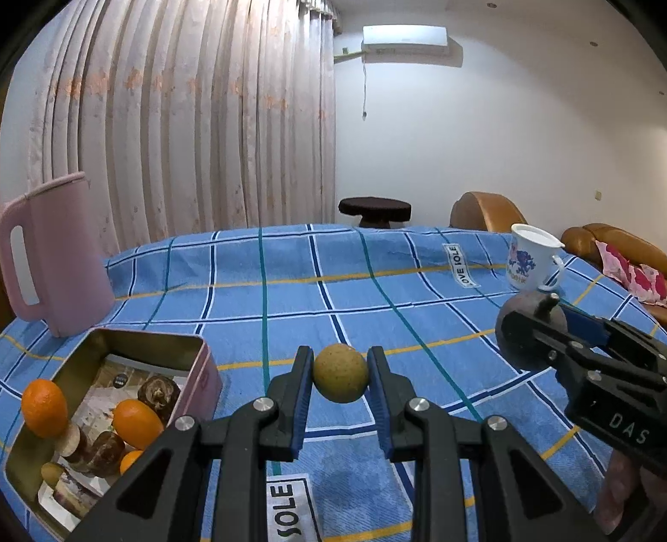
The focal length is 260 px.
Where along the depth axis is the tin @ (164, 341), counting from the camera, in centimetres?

That's 18.6 cm.

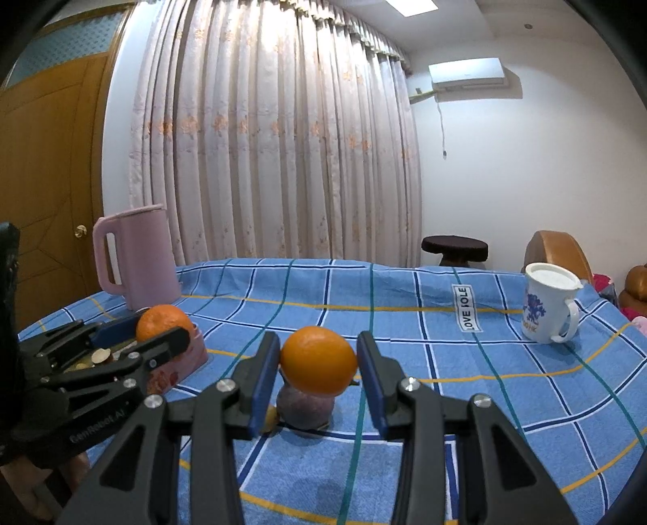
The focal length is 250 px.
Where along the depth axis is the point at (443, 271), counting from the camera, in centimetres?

That's 38.7 cm.

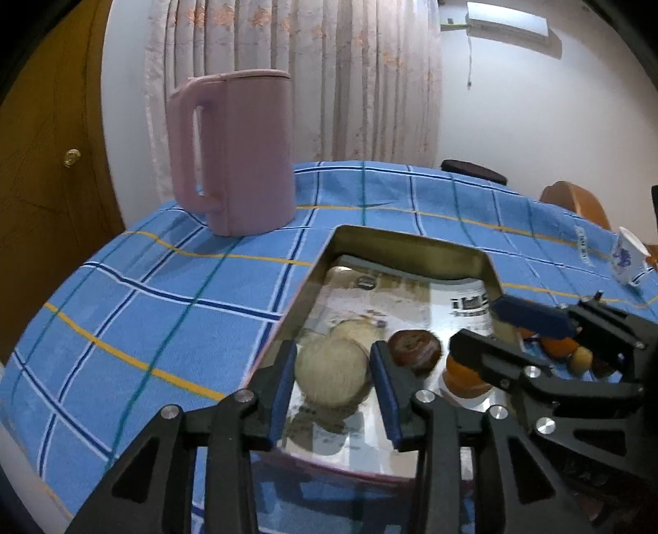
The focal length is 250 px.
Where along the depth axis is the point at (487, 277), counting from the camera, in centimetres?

That's 19.8 cm.

